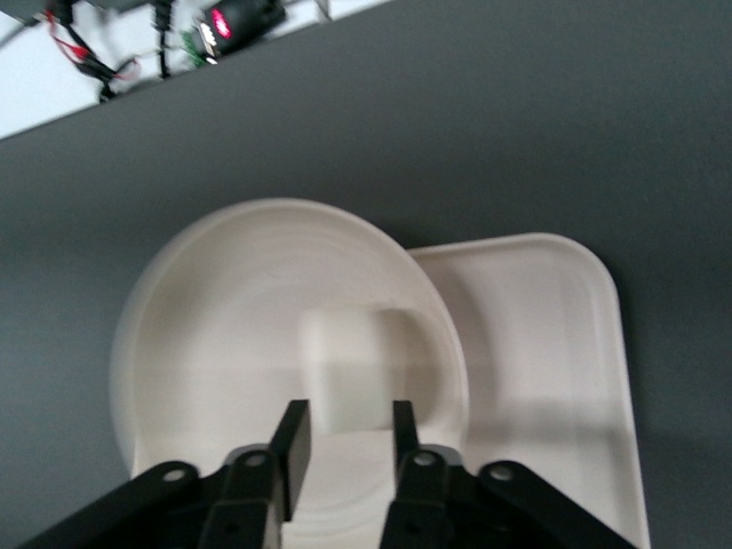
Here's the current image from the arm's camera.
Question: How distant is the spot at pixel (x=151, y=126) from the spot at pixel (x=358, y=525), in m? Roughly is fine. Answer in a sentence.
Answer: The distance of the spot at pixel (x=358, y=525) from the spot at pixel (x=151, y=126) is about 0.32 m.

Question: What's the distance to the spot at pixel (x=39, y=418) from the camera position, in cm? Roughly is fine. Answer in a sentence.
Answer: The estimated depth of the spot at pixel (x=39, y=418) from the camera is 36 cm.

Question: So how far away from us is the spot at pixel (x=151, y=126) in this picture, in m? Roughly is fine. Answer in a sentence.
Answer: The spot at pixel (x=151, y=126) is at a depth of 0.34 m.

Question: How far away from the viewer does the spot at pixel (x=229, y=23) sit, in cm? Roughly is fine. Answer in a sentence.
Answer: The camera is separated from the spot at pixel (x=229, y=23) by 31 cm.

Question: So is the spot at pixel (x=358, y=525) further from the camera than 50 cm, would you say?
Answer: no

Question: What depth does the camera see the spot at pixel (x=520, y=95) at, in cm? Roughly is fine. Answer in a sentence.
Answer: The spot at pixel (x=520, y=95) is at a depth of 23 cm.

